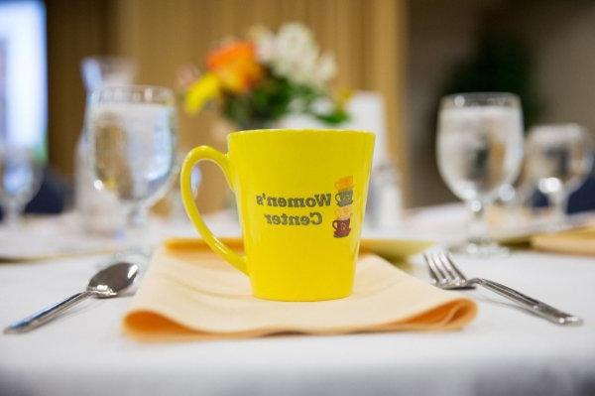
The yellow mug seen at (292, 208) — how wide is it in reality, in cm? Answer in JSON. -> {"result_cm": 10.8}
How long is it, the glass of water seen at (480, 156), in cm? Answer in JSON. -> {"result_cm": 15.2}
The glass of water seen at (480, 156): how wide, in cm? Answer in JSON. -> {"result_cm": 7.8}
